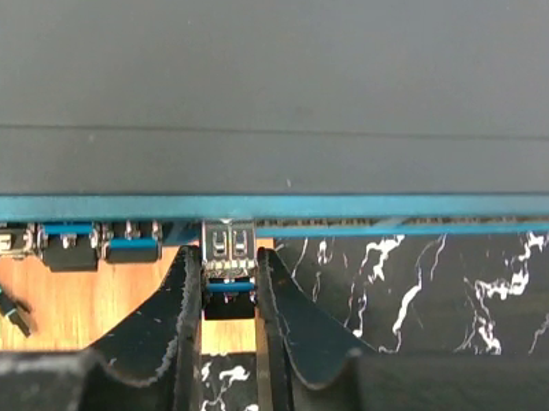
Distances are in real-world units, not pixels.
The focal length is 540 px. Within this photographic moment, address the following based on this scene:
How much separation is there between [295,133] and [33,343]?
0.321m

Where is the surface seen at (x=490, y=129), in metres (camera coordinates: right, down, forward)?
(0.059, -0.021, 0.150)

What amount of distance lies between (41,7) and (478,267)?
48.6cm

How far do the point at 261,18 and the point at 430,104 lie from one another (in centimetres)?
5.1

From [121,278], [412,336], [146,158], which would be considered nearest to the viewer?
[146,158]

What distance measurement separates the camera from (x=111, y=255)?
0.125 m

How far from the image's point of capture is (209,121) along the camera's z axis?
128 mm

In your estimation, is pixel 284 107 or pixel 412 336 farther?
pixel 412 336

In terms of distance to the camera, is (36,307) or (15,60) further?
(36,307)

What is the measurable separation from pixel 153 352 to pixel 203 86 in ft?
0.233

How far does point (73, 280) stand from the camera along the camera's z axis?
1.289 feet

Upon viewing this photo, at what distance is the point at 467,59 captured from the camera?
0.506 feet

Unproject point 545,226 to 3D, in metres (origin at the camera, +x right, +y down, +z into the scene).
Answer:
(0.095, 0.007, 0.195)

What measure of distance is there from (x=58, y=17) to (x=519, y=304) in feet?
1.701

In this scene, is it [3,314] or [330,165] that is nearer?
[330,165]

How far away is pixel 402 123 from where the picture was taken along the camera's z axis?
5.62 inches

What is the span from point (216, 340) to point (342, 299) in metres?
0.120

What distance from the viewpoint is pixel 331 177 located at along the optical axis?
133 millimetres

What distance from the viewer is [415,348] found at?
1.595ft

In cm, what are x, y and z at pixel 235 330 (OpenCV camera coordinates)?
(-3.1, 9.9, 42.5)

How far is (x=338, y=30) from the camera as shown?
0.473ft

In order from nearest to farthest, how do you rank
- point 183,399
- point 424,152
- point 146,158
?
point 183,399 → point 146,158 → point 424,152

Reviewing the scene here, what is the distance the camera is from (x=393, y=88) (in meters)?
0.145
